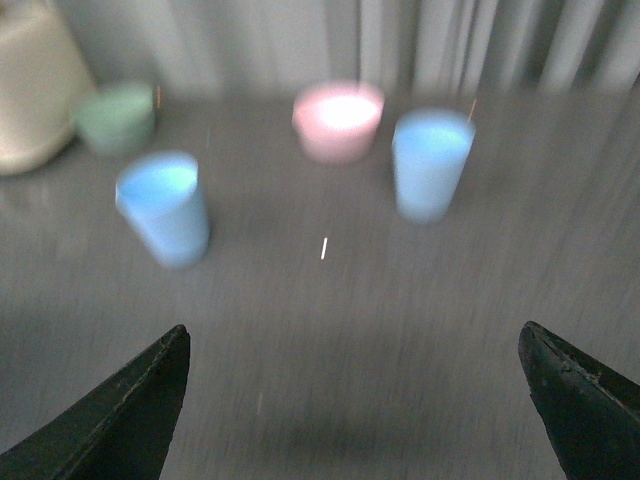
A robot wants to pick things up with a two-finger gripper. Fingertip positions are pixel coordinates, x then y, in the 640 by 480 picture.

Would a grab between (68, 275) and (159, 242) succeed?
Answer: No

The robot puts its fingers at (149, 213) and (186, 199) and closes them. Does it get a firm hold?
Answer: No

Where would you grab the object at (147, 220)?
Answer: [[118, 222], [215, 188]]

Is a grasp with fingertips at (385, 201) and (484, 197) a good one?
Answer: No

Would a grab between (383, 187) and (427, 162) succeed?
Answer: Yes

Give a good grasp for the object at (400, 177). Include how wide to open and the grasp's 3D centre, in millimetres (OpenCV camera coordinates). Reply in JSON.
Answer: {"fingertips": [[384, 153], [455, 193]], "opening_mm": 81, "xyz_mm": [89, -66, 364]}

